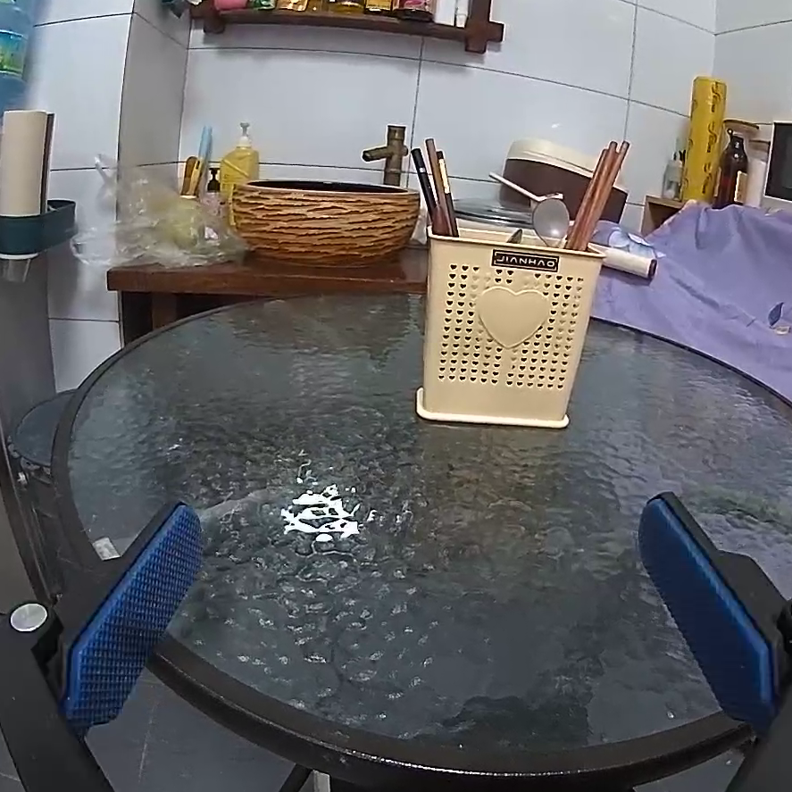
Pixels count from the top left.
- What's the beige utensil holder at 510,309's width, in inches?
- 5.2 in
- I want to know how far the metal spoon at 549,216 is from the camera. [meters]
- I'd estimate 0.470 m.
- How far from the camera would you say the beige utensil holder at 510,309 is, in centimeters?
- Looks like 43.1 cm.
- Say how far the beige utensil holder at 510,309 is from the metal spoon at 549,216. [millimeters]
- That's roughly 104 mm.
